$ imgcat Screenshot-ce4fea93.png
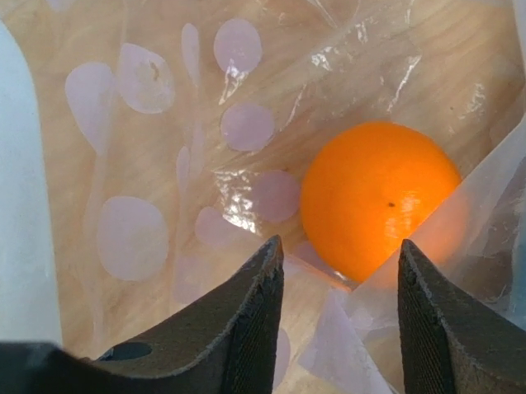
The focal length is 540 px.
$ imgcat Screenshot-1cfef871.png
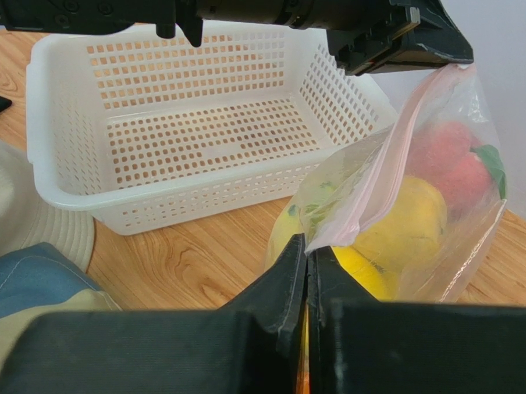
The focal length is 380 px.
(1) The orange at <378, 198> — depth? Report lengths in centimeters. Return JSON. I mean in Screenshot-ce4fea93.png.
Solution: {"value_cm": 22.1}
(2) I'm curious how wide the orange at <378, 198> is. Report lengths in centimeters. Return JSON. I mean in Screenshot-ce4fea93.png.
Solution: {"value_cm": 6.9}
